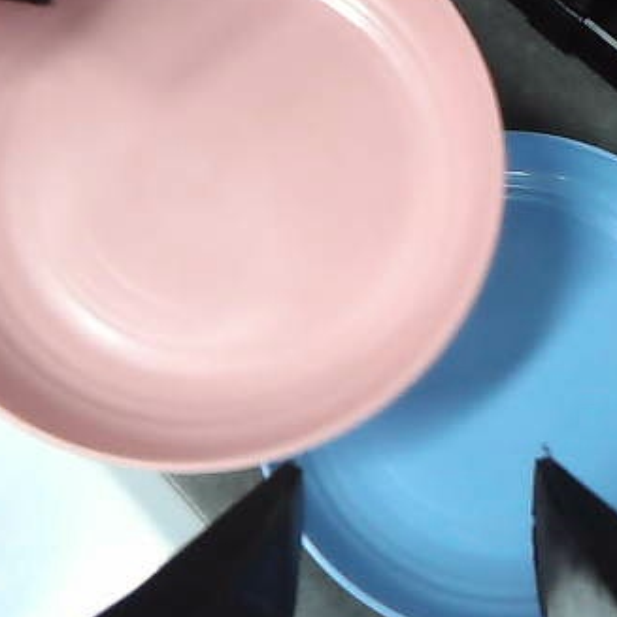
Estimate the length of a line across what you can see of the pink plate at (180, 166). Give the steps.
True size: about 16.3 cm
Edges: (45, 6), (394, 398)
Size in the image = sqrt((394 - 45)^2 + (398 - 6)^2) = 525 px
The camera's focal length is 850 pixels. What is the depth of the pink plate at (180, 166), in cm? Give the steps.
Distance from the camera = focal length * true size / size in the image = 850 * 16.3 / 525 = 26.4 cm
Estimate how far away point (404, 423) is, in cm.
33.8
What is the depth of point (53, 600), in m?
0.326
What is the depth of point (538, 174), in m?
0.363
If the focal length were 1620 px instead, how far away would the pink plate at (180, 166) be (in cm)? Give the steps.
Distance from the camera = focal length * true size / size in the image = 1620 * 16.3 / 525 = 50.3 cm
